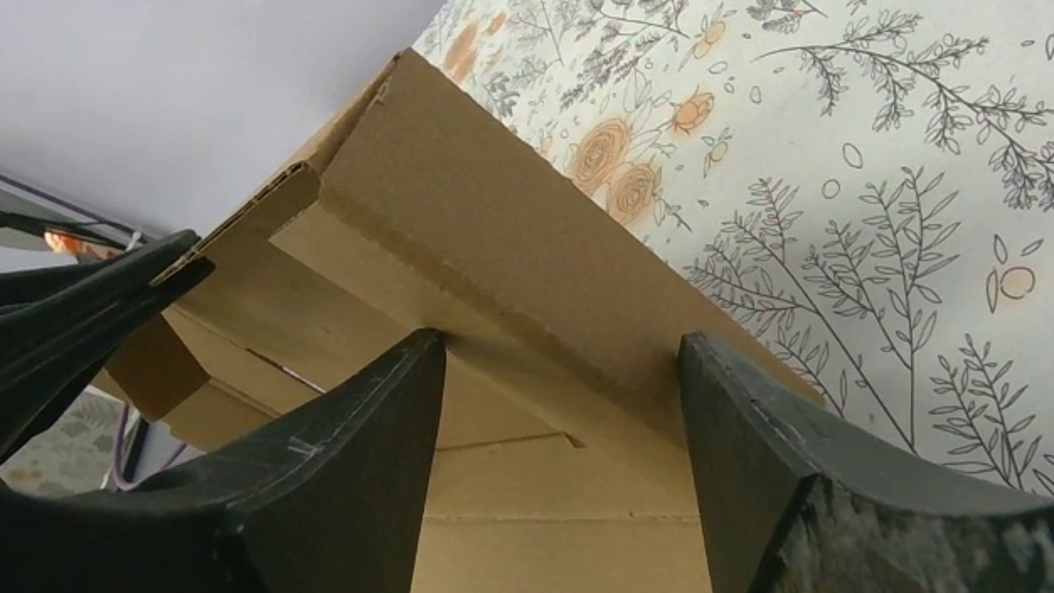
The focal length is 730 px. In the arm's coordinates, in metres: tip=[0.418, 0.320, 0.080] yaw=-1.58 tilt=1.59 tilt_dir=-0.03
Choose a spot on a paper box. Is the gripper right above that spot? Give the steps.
Paper box: pixel (416, 228)
Spot straight below the gripper: (560, 342)
Error right in the picture: about 0.011 m, ignoring height (the point only appears left of the landing spot because of the viewpoint)
Error up in the picture: about -0.003 m
Picture right, in the arm's axes = (cos(yaw), sin(yaw)) = (cos(-1.58), sin(-1.58)) = (-0.009, -1.000)
Picture up, in the arm's axes = (-sin(yaw), cos(yaw)) = (1.000, -0.009)
Move = error right * picture right + error up * picture up = 0.011 * (-0.009, -1.000) + (-0.003) * (1.000, -0.009) = (-0.003, -0.011) m
New position = tip + move = (0.418, 0.320) + (-0.003, -0.011) = (0.415, 0.309) m
Length of the move = sqrt((-0.003)^2 + (-0.011)^2) = 0.011 m
Lined up (within 0.02 m)? 0.011 < 0.02, so yes
